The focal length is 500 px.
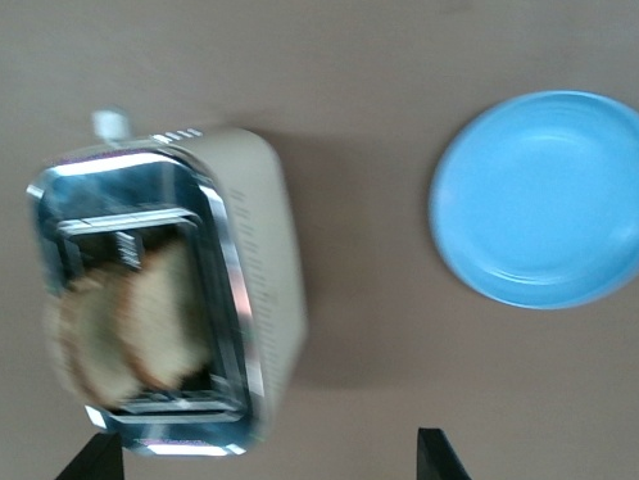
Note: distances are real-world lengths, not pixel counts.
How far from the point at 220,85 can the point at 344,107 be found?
0.404 feet

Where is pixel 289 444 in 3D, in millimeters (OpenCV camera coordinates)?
(-37, 248, 593)

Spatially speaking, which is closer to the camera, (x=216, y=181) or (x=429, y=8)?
(x=216, y=181)

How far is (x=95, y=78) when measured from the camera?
49.8 cm

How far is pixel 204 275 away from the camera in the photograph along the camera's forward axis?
34.7cm

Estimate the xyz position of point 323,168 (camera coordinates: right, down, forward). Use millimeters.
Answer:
(4, -70, 492)

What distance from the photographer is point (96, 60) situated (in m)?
0.49

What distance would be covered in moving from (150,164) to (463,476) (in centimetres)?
27.5

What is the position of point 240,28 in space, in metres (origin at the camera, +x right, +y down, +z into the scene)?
(-0.074, -0.197, 0.466)

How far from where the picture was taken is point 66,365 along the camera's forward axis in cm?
33.0

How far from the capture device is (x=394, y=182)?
486 mm

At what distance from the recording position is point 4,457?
0.67m

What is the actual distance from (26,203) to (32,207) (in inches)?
9.35

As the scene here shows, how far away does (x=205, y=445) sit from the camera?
0.39m

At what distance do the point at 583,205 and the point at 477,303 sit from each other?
134 millimetres

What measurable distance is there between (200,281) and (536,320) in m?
0.34

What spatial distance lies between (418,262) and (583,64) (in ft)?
0.74

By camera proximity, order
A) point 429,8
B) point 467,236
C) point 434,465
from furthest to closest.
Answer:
point 467,236
point 429,8
point 434,465

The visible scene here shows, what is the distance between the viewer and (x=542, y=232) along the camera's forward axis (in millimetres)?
470

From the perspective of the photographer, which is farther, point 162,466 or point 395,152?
point 162,466

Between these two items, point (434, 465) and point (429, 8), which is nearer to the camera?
point (434, 465)

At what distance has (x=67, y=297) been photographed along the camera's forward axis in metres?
0.34

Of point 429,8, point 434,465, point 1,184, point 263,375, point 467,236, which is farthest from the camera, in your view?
point 1,184
